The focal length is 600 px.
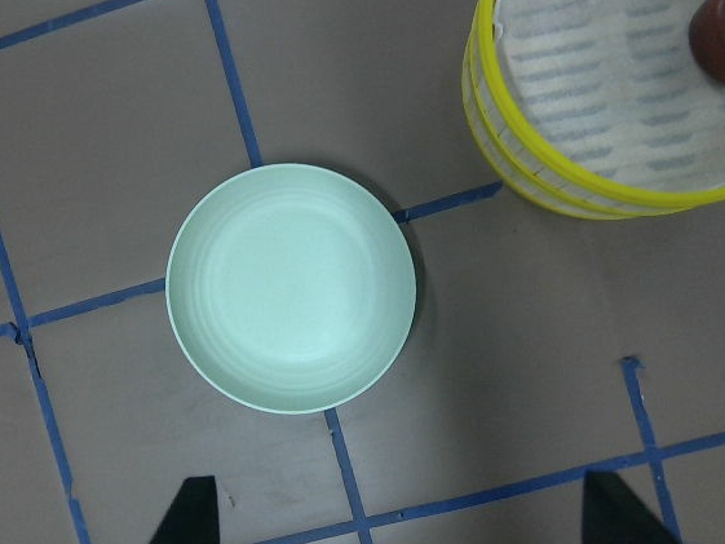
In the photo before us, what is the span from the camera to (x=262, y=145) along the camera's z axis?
497 millimetres

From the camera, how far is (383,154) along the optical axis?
49.0cm

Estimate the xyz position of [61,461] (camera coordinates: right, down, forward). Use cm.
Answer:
(-26.3, 16.6, 51.6)

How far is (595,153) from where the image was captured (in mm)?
392

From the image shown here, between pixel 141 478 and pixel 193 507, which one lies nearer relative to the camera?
pixel 193 507

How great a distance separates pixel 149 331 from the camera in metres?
0.508

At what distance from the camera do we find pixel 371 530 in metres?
0.498

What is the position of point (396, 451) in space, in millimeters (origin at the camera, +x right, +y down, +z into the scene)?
(28, 148, 495)

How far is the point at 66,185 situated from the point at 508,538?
47.4 cm

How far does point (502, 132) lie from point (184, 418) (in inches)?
13.56

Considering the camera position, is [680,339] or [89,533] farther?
[89,533]

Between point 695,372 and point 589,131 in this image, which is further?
point 695,372

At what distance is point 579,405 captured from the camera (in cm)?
48.3

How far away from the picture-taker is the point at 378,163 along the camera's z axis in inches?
19.30

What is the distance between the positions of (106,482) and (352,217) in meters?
0.313

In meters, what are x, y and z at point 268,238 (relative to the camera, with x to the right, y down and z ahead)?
(-0.078, -0.028, 0.493)

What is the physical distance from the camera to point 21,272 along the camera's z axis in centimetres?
51.4

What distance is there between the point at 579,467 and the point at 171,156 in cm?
42.1

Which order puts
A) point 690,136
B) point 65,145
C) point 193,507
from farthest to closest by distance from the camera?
point 65,145 > point 690,136 > point 193,507

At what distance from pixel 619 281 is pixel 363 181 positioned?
0.218 metres

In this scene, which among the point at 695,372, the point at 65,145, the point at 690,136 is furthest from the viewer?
the point at 65,145

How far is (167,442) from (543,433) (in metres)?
0.314

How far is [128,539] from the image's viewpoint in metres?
0.514
